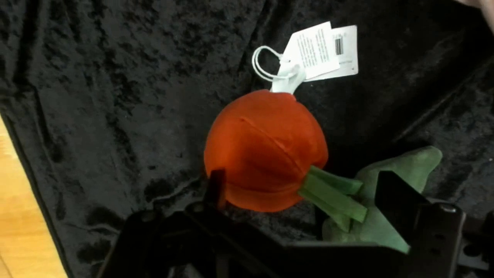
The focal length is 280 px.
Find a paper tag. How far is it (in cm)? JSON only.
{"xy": [309, 51], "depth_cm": 19.7}
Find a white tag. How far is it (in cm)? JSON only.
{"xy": [344, 35], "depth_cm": 19.3}
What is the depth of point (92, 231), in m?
0.26
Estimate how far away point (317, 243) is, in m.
0.10
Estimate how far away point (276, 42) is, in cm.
19.6
